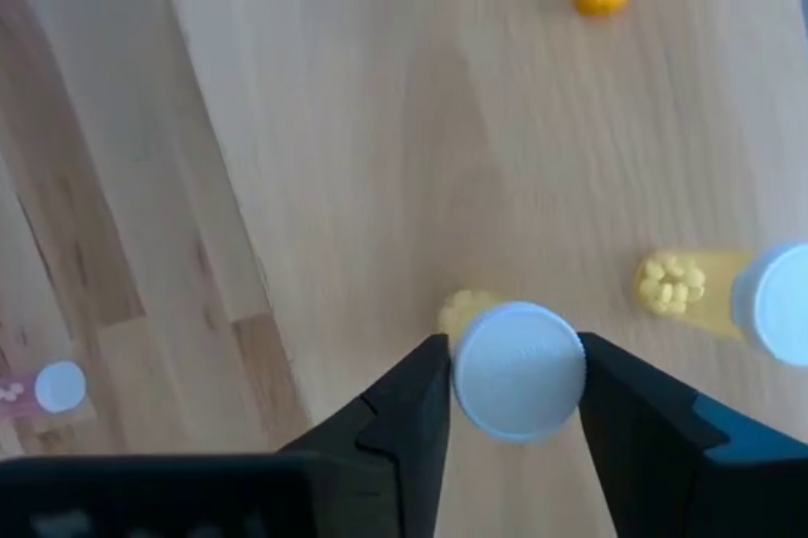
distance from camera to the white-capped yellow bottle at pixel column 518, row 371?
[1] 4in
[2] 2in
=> 1
